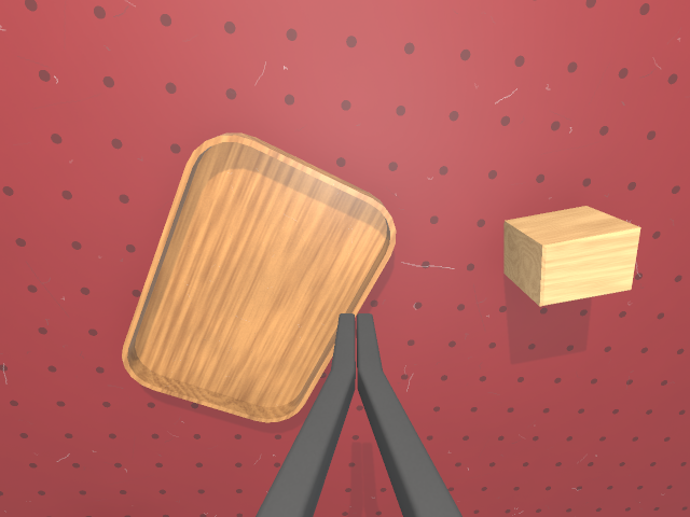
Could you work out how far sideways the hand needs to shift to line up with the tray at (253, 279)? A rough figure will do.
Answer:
Left by 57mm.
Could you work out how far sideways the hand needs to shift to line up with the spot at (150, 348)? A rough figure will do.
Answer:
Left by 123mm.
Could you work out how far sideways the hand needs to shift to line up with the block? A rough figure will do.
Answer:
Right by 105mm.
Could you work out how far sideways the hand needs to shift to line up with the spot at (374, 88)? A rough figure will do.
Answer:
Right by 10mm.
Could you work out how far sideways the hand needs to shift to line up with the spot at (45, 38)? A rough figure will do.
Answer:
Left by 139mm.
